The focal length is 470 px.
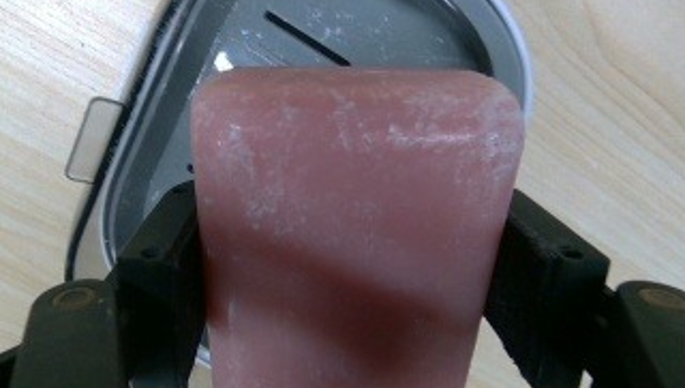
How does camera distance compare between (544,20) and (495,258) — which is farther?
(544,20)

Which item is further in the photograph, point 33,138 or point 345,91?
point 33,138

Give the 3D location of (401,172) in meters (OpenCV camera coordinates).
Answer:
(0.009, -0.003, 0.071)

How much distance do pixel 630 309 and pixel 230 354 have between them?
0.210ft

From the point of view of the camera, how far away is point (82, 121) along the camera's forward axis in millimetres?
154

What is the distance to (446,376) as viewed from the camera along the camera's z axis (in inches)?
3.43

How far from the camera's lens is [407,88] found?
0.227ft

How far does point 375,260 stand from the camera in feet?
0.25

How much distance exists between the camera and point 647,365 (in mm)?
60

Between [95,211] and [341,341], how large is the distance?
129 mm

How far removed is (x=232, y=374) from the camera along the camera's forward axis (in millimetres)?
86

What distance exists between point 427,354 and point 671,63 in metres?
0.14

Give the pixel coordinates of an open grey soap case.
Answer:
(307, 22)

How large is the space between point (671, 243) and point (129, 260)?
0.20 meters

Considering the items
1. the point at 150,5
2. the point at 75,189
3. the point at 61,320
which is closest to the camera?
the point at 61,320

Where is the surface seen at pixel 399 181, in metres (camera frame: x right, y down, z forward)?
(0.008, -0.002, 0.071)

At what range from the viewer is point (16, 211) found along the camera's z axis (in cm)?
16.7

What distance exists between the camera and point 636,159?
0.17 m
